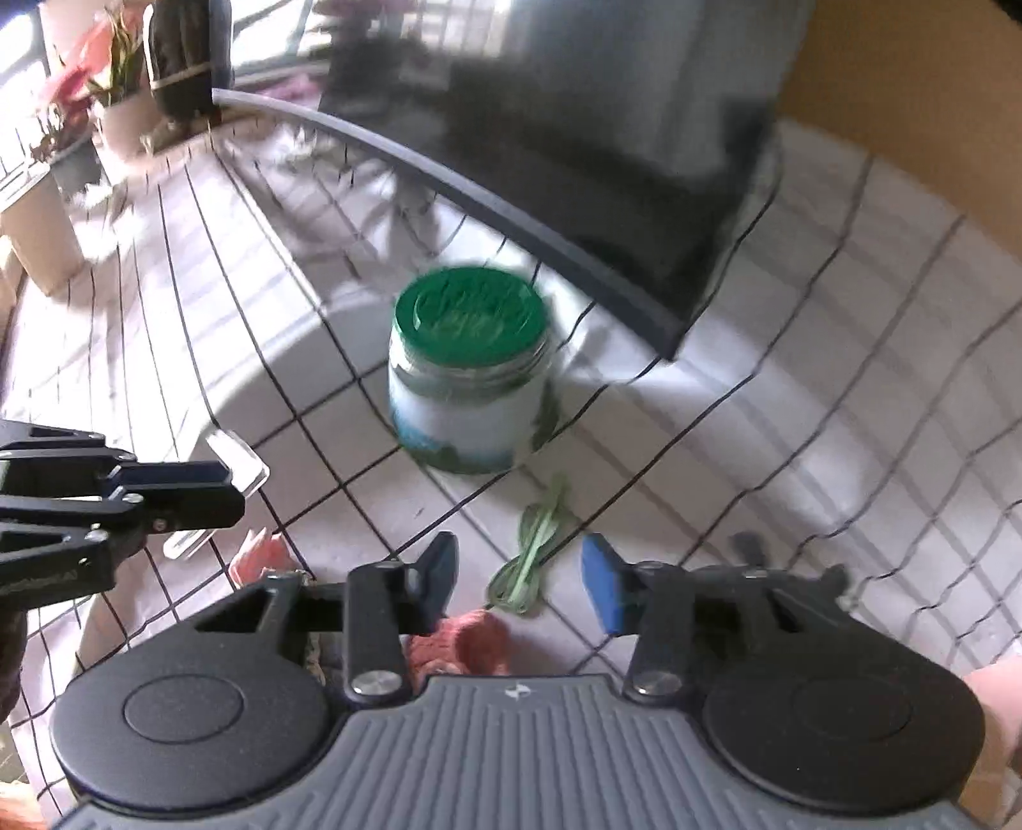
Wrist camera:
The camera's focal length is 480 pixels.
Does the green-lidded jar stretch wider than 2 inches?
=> Yes.
